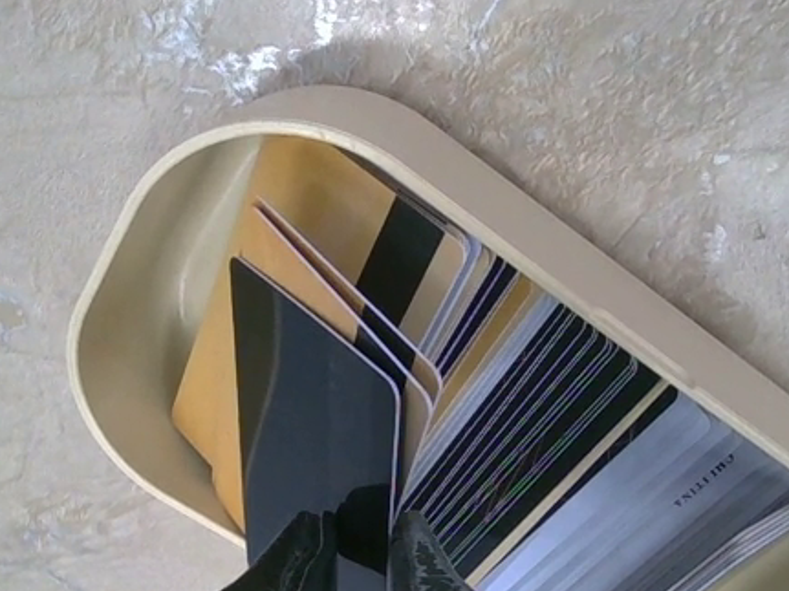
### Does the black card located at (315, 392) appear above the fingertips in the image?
yes

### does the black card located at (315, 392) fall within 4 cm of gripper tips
yes

